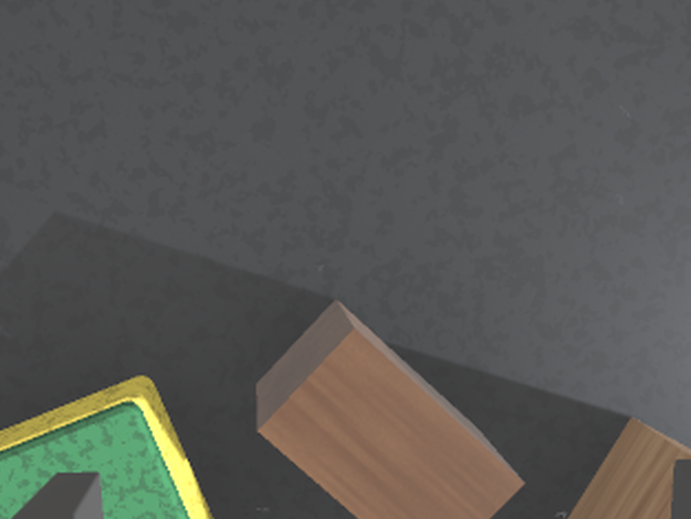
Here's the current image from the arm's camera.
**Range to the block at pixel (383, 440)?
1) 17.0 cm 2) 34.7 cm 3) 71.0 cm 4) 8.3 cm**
1

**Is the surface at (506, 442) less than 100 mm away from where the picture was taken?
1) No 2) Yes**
1

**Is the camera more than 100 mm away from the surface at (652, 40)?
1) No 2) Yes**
2

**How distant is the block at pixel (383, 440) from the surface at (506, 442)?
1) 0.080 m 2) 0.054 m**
2

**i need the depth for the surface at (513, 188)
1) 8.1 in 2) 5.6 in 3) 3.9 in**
1

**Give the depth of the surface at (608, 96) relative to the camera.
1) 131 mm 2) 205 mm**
2

